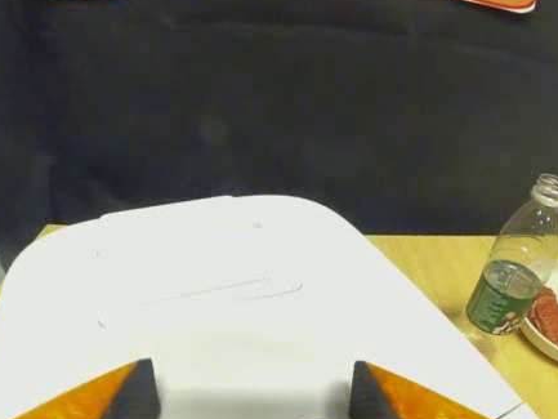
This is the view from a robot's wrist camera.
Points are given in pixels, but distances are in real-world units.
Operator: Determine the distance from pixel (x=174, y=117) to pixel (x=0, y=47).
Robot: 35.3 centimetres.
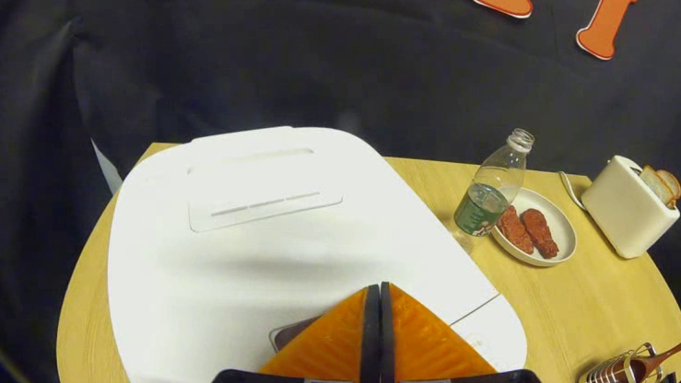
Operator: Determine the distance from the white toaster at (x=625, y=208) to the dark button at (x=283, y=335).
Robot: 65.7 centimetres.
